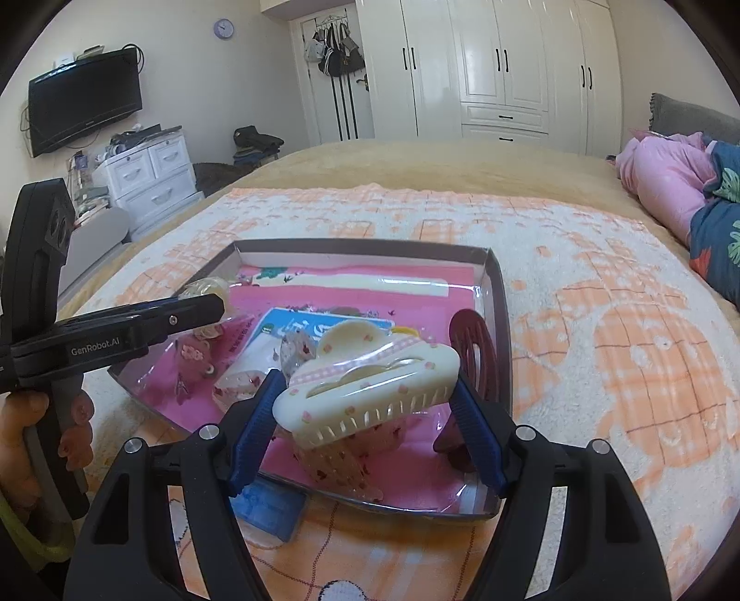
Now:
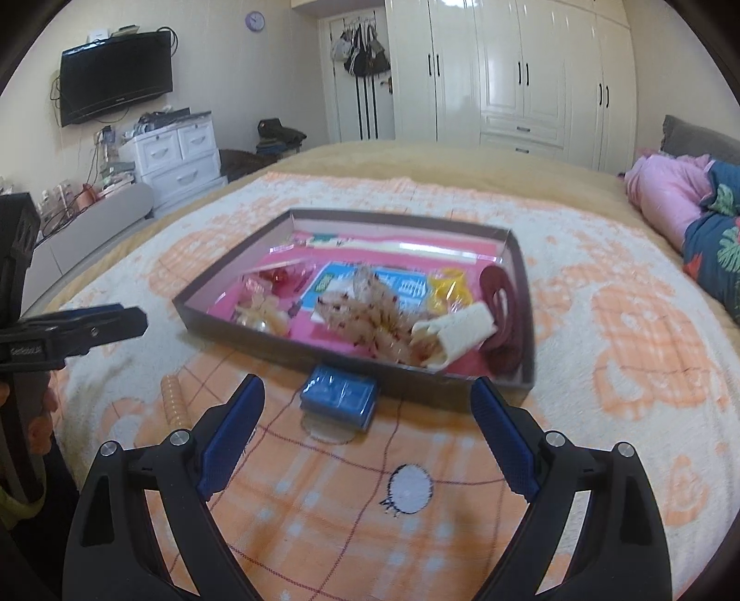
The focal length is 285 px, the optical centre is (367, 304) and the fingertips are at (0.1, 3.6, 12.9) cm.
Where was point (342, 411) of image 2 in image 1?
[259, 525]
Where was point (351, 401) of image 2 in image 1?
[268, 516]
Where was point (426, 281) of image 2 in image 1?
[382, 329]
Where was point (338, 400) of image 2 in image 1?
[254, 513]
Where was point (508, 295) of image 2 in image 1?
[483, 347]
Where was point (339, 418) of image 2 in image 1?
[261, 528]
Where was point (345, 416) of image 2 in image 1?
[265, 529]
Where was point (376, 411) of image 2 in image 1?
[305, 518]
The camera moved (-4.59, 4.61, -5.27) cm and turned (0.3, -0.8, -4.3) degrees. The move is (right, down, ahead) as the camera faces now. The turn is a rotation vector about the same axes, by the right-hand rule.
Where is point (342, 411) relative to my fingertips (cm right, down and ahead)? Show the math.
Same point in image 1: (259, 525)
Lens distortion: too large to triangulate
Depth ~ 15.3 cm
Right of the camera ~ -1.4 cm
Down from the camera ~ 6.1 cm
From the fingertips = (right, down, depth) - fingertips = (-1.4, 6.1, 15.3) - (0.1, 3.6, 12.9) = (-1.5, 2.5, 2.4) cm
Between the fingers? no
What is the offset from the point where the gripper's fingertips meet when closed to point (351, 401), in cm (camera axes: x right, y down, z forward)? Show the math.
Same point in image 1: (268, 516)
Lens distortion: too large to triangulate
Depth ~ 15.5 cm
Right of the camera ~ -0.9 cm
Down from the camera ~ 5.6 cm
From the fingertips = (right, down, depth) - fingertips = (-0.9, 5.6, 15.5) - (0.1, 3.6, 12.9) = (-1.0, 2.0, 2.6) cm
Between the fingers? no
